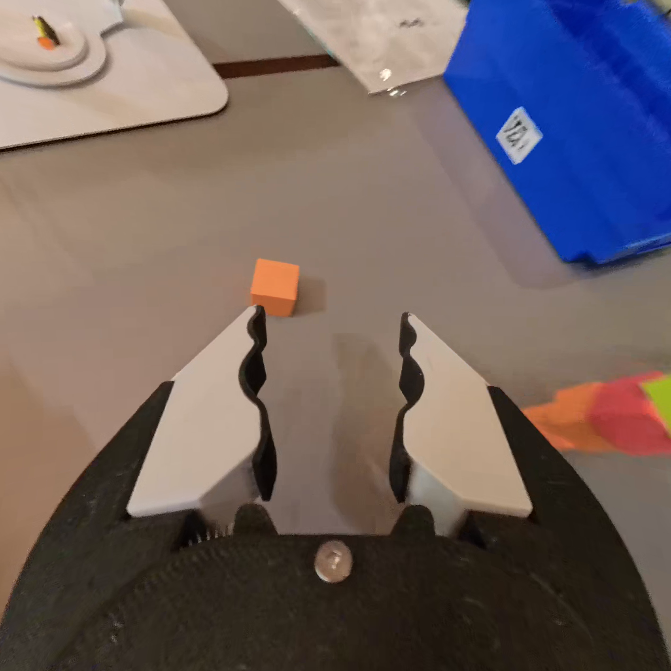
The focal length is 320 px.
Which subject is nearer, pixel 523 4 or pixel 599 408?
pixel 599 408

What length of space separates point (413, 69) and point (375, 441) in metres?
0.415

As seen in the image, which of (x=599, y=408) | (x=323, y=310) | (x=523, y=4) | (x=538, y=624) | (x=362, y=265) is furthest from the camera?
(x=523, y=4)

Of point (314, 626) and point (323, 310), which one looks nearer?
point (314, 626)

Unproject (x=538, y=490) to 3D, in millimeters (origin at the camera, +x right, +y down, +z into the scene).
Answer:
(41, 32, 63)

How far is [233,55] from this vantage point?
301 millimetres

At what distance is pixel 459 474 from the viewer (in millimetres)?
66

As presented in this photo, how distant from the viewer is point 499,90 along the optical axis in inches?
12.74

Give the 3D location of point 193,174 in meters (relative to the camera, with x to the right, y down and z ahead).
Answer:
(-0.104, -0.118, 0.239)

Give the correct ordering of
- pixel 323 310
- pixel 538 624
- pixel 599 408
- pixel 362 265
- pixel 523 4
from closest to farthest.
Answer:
pixel 538 624
pixel 599 408
pixel 323 310
pixel 362 265
pixel 523 4

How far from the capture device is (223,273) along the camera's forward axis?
0.215 metres

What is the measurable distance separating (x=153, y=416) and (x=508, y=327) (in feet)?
0.867

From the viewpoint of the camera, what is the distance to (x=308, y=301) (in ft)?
0.735

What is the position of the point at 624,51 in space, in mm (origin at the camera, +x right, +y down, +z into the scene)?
(336, -329, 376)

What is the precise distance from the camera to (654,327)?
313mm

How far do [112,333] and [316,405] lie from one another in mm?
124

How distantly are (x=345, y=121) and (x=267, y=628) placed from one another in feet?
1.186

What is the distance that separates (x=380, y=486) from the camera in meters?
0.188

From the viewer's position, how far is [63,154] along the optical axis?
217mm

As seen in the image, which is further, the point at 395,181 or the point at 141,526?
the point at 395,181

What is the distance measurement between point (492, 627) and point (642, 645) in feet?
0.074

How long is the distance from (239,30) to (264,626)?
44.1 centimetres

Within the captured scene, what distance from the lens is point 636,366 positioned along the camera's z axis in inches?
11.23
